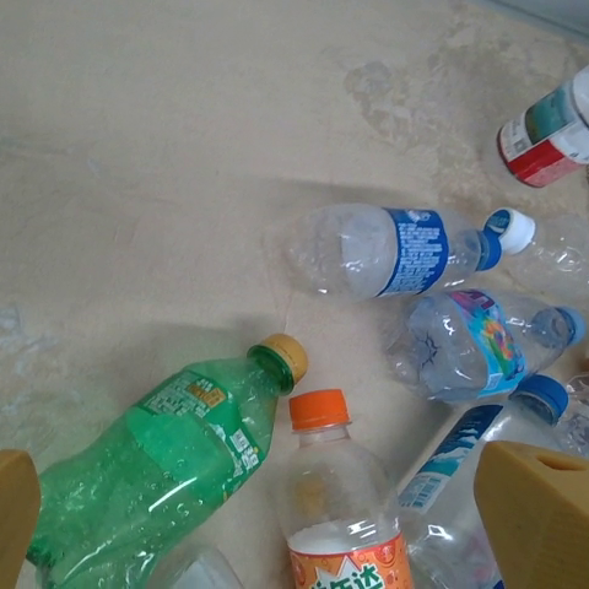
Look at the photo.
Q: How far am I from the green bottle at (123, 500), measured at the fingertips? (Unit: millimeters) Leave out the unit.
A: 118
Q: Robot, is the orange-capped bottle at (339, 508) under 100 mm from your finger tips?
A: No.
